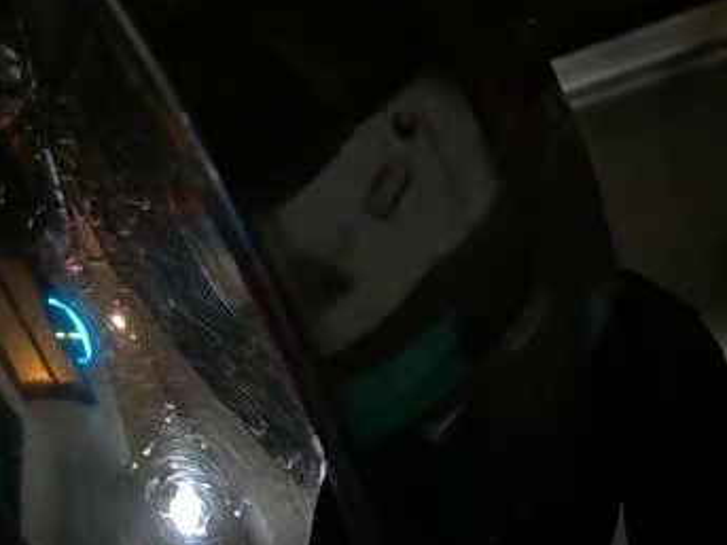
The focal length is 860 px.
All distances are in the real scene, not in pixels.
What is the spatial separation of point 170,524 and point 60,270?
51 millimetres

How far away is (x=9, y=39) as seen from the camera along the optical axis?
15.1 centimetres

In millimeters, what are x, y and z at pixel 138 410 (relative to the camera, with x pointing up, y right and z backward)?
(-25, -41, -170)

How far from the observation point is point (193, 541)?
0.554 ft

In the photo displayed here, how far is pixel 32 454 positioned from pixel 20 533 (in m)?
0.014

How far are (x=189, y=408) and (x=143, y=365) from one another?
1.2 cm

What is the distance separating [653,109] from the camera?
40.6 centimetres

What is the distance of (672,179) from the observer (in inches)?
16.73

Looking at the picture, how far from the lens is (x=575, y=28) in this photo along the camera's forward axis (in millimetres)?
423

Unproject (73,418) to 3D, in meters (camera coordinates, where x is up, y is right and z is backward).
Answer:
(-0.027, -0.054, -0.174)

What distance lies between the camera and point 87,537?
0.175 metres

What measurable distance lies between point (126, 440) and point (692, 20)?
0.337 metres

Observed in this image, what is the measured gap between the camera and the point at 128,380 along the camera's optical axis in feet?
0.554

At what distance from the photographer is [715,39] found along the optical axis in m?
0.386

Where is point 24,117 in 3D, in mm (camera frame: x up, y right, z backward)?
(27, -59, -157)

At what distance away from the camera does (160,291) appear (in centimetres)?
15.8
